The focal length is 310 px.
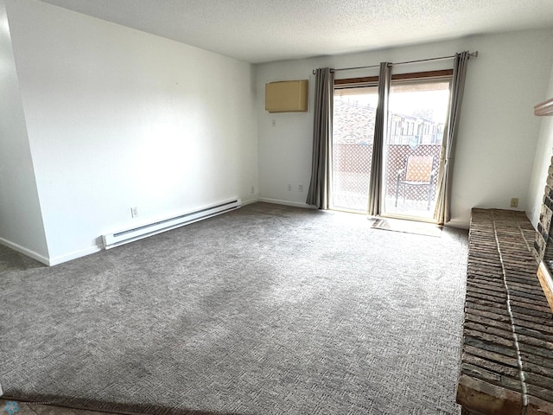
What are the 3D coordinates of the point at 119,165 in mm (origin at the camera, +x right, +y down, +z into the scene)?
(-1775, -474, 3529)

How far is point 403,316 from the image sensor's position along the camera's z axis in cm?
216

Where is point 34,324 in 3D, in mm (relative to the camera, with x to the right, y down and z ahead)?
(-1623, 784, 2088)

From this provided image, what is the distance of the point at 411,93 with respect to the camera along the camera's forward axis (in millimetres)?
4246

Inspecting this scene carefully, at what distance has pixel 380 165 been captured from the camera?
4418mm

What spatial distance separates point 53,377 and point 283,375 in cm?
121

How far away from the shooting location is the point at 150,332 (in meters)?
2.00

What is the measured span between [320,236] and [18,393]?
117 inches

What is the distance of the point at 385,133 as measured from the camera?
14.3 feet

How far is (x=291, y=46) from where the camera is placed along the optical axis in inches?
161

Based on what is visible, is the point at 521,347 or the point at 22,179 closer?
the point at 521,347

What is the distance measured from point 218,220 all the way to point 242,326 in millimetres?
2671

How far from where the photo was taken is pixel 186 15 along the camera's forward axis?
3.01m

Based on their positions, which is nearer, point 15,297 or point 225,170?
point 15,297

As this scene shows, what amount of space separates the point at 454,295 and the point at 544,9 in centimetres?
272

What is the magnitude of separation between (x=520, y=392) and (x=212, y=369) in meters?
1.36

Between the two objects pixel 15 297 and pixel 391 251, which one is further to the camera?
pixel 391 251

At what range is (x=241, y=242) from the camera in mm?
3648

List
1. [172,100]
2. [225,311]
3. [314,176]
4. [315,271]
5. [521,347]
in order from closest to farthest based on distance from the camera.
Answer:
[521,347]
[225,311]
[315,271]
[172,100]
[314,176]

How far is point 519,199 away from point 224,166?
3.97m

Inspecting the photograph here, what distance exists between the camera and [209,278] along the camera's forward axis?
8.98ft

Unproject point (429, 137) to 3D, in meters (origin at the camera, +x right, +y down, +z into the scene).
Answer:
(2.08, -0.96, 4.23)

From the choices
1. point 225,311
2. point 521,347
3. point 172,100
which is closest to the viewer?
point 521,347
